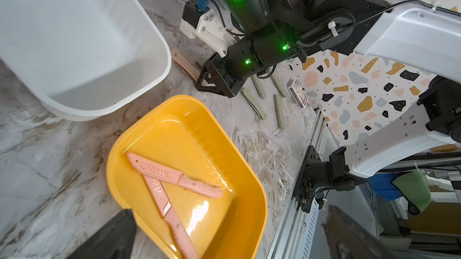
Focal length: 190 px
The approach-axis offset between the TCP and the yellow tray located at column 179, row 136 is 20.1 cm.
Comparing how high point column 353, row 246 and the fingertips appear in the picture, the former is lower.
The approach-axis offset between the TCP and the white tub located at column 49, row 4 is 21.9 cm.
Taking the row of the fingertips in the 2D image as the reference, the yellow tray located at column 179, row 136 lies above it.
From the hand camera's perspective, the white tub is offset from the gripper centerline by 8.9 cm up.
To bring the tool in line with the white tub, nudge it left.
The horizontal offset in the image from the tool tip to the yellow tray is 8.4 cm left.
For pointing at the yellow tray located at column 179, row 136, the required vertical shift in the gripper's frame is down.
